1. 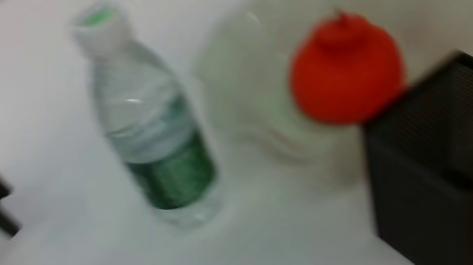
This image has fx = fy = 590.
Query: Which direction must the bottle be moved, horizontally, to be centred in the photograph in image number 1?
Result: right
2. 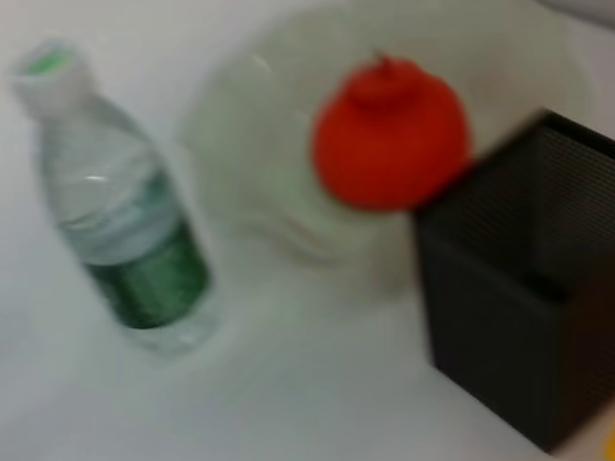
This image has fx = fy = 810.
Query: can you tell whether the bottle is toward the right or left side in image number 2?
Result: left
